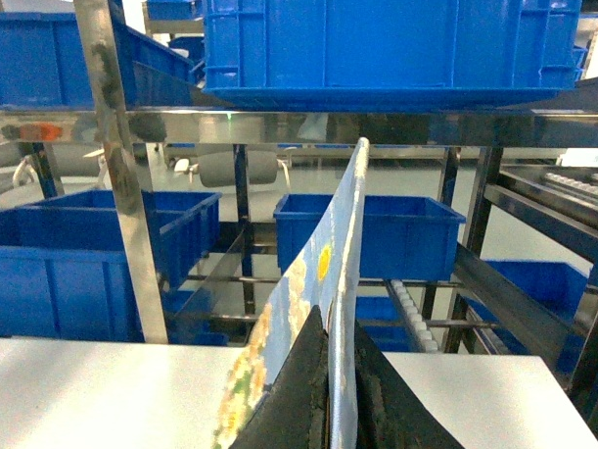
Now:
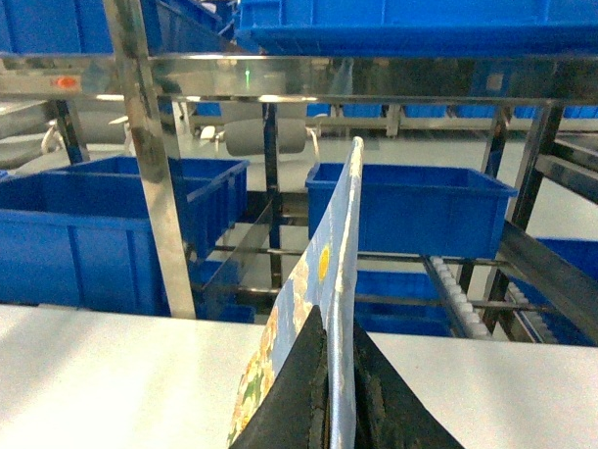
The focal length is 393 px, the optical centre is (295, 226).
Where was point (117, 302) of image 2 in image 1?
[93, 331]
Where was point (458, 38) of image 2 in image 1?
[387, 97]
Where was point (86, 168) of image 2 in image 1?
[61, 202]
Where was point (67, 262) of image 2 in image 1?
[43, 294]
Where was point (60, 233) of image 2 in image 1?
[35, 267]
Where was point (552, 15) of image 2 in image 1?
[457, 82]
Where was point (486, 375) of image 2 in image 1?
[431, 385]
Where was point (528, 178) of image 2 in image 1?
[478, 207]
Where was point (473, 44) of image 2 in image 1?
[400, 101]
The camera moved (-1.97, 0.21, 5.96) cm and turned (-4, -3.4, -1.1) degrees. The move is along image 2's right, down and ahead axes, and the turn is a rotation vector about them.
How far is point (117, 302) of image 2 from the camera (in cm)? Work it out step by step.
In image 1: (93, 331)
Lens distortion: small
With the camera's turn undone = (93, 331) rotated by (4, 3.4, 1.1) degrees = (123, 296)
Parallax in x = 123 − 117 = 6 px, too small to triangulate
Estimated depth ≈ 64.1 cm
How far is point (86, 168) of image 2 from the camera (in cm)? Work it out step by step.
In image 1: (61, 202)
Lens distortion: small
With the camera's turn undone = (61, 202) rotated by (4, 3.4, 1.1) degrees = (91, 171)
Parallax in x = 91 − 86 = 5 px, too small to triangulate
Estimated depth ≈ 111.9 cm
